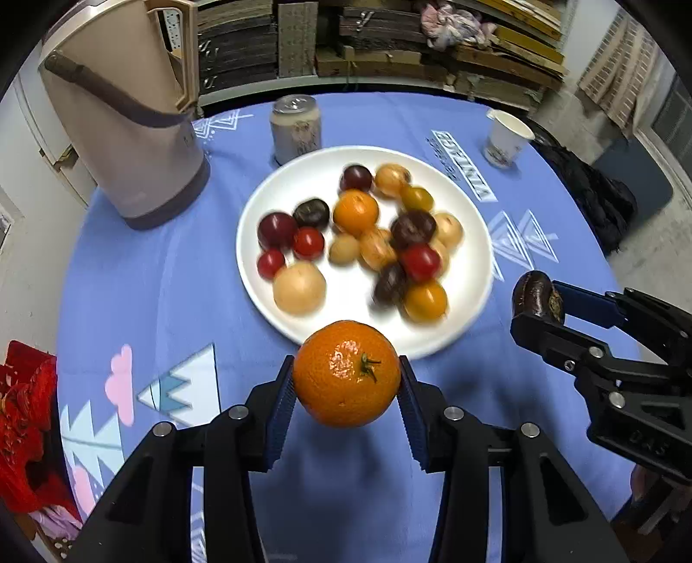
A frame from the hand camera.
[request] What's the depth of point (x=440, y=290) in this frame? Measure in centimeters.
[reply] roughly 21.3 cm
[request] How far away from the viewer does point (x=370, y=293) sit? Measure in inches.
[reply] roughly 9.8 in
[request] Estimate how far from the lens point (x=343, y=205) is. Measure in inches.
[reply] roughly 9.6 in
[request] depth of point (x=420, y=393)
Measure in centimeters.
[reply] roughly 8.9 cm
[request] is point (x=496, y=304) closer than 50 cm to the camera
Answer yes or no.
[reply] yes
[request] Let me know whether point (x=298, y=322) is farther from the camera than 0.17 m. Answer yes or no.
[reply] yes
